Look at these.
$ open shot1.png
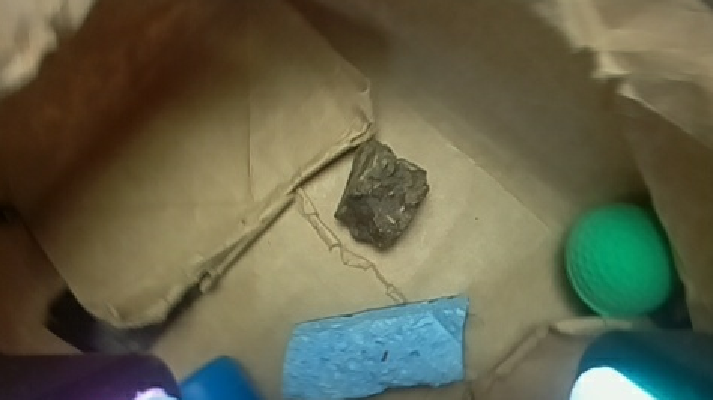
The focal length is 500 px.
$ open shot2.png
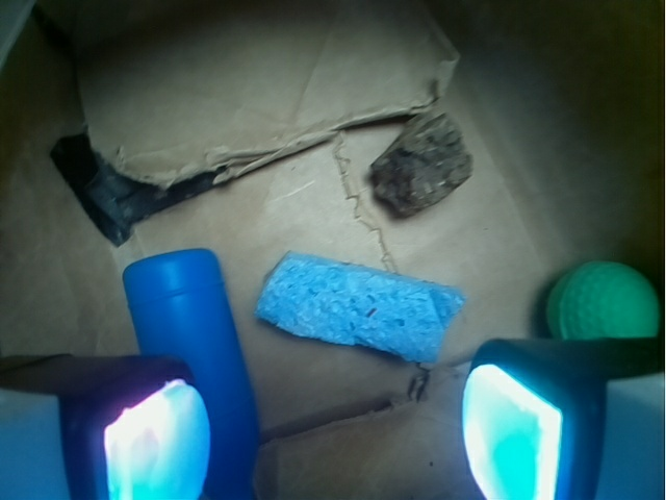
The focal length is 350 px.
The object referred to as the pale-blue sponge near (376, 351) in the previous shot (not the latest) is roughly 6.4 cm long.
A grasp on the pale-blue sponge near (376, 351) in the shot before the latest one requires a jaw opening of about 3.0 cm.
